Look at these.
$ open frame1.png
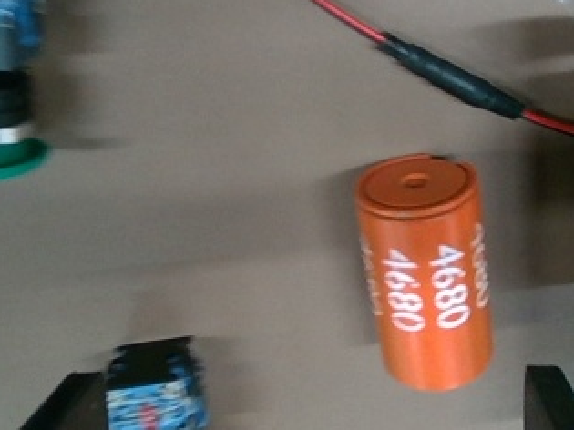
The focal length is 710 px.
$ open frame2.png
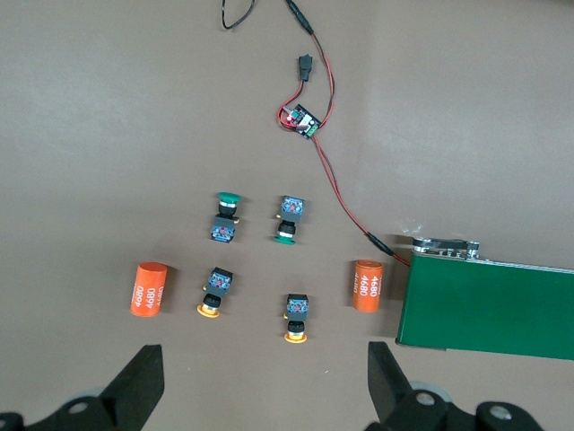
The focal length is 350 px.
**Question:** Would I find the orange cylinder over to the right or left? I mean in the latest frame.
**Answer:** left

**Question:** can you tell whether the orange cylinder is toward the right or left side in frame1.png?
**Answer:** right

